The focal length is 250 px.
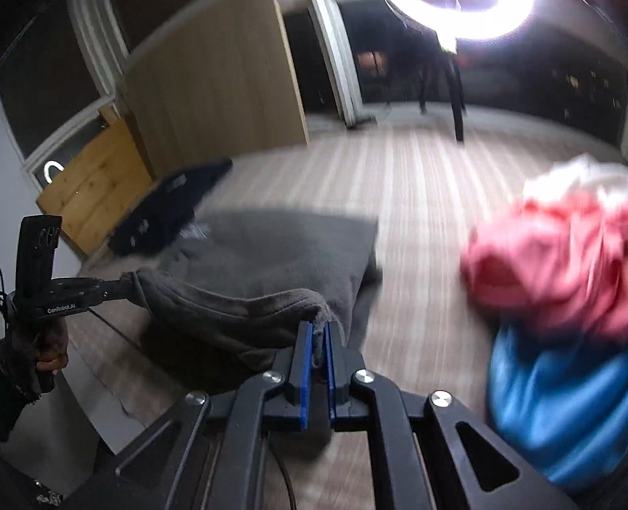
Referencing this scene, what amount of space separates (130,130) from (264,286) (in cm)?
83.5

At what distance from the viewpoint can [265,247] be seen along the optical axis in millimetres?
226

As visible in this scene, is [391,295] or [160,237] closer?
[391,295]

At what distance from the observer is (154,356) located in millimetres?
232

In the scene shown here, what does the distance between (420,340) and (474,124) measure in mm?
488

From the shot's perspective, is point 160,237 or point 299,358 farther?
point 160,237

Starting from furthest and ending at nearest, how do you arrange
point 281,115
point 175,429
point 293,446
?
point 281,115, point 293,446, point 175,429

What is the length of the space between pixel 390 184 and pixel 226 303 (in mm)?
263

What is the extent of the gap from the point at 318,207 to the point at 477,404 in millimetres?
282

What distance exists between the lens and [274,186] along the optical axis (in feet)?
1.283

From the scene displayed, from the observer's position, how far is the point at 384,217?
28.0 centimetres

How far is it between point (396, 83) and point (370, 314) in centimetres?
56.2

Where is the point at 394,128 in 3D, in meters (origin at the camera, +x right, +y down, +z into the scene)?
(0.161, -0.256, 0.439)

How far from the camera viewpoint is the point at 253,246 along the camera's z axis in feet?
0.758

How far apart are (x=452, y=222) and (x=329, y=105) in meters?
0.495

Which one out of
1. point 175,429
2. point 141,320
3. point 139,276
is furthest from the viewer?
point 141,320

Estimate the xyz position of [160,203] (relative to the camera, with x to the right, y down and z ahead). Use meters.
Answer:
(-0.320, -0.108, 0.441)

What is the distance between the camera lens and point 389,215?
0.917 feet

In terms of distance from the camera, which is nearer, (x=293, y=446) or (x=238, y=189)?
(x=293, y=446)

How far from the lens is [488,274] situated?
0.168 meters

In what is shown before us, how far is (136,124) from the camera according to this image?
2.000 ft

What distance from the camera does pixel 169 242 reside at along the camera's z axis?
379 millimetres

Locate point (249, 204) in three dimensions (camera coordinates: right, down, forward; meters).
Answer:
(-0.100, -0.079, 0.375)
